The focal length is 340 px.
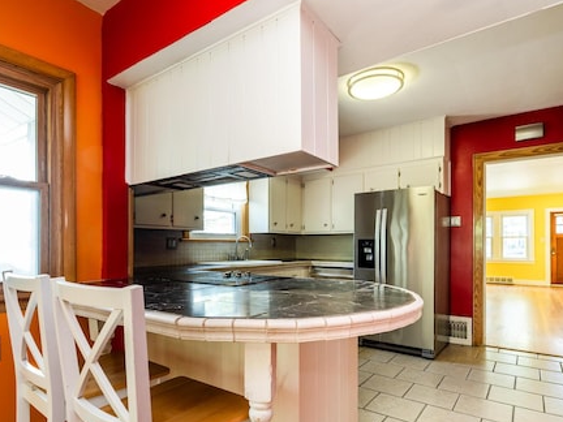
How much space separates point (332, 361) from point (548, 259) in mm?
9999

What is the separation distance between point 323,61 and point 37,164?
1.69m

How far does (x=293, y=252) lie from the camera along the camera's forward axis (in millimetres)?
5217

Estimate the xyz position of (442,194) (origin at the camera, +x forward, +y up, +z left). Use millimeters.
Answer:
(3696, 161, -1743)

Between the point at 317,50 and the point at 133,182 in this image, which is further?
the point at 133,182

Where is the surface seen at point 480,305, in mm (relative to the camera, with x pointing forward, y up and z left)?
(3760, -1081, -2246)

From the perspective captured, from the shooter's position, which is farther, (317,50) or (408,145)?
(408,145)

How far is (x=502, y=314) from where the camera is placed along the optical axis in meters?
5.34

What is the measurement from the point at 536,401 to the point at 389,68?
2.75 meters

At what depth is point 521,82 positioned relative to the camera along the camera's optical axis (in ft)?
10.0

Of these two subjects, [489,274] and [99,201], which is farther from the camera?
[489,274]

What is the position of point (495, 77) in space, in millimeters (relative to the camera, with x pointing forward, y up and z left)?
(2969, 1115, -1813)

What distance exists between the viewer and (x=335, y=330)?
0.95 metres

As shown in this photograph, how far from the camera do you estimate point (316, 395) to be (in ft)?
4.60

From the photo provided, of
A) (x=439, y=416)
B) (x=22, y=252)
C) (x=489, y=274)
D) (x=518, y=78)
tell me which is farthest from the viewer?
(x=489, y=274)

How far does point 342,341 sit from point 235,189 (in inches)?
115

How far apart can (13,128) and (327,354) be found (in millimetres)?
2080

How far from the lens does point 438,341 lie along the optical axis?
3.44 metres

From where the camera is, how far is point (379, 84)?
2.75 m

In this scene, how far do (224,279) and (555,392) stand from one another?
8.96ft

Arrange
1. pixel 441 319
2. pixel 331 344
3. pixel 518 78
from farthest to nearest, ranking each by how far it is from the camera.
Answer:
pixel 441 319, pixel 518 78, pixel 331 344

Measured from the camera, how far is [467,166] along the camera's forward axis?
157 inches

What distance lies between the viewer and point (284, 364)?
130 cm
